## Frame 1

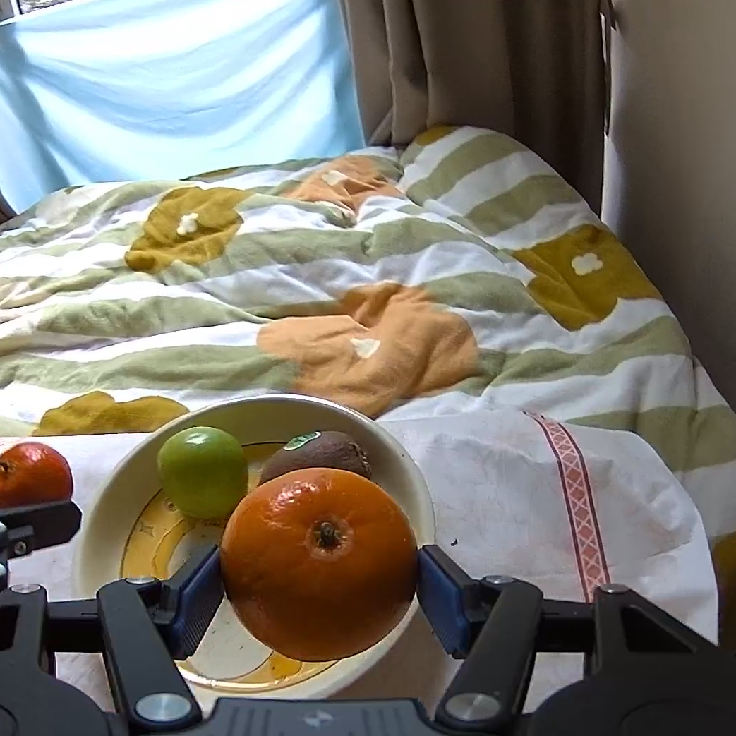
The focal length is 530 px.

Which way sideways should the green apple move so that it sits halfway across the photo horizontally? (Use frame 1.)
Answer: Right.
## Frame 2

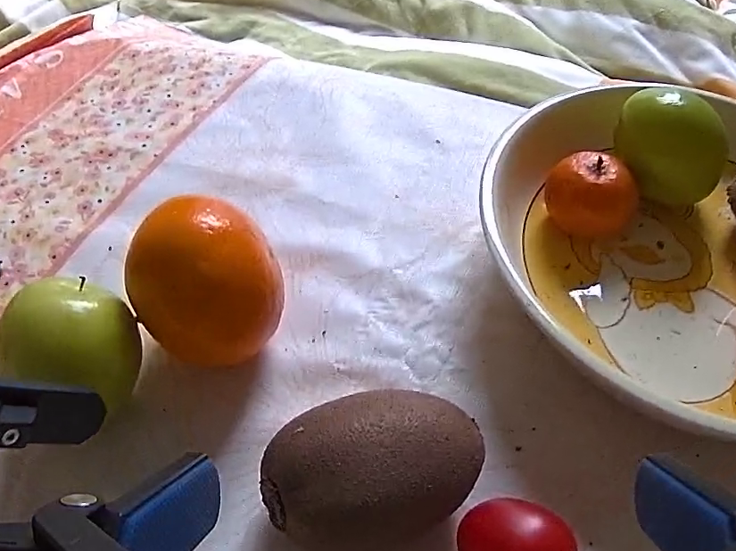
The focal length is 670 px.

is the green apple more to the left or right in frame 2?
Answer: Right.
